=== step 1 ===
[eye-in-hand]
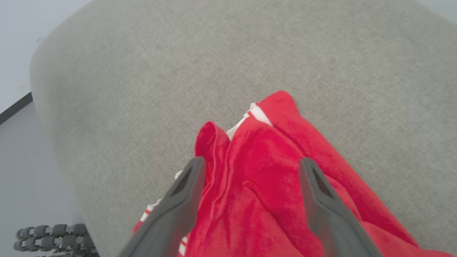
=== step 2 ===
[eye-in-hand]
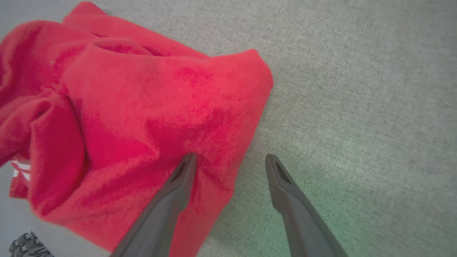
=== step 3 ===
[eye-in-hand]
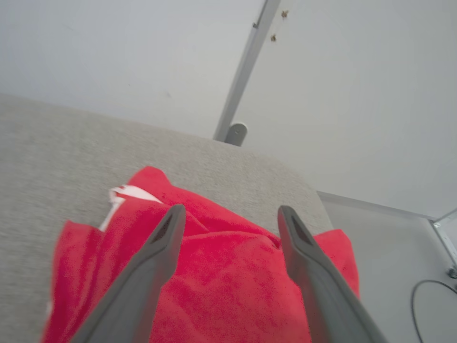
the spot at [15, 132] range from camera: 21.5 centimetres
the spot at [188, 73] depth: 38.5 centimetres
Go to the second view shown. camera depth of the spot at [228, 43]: 14.0 centimetres
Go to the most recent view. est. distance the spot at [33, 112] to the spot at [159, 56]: 19.0 centimetres
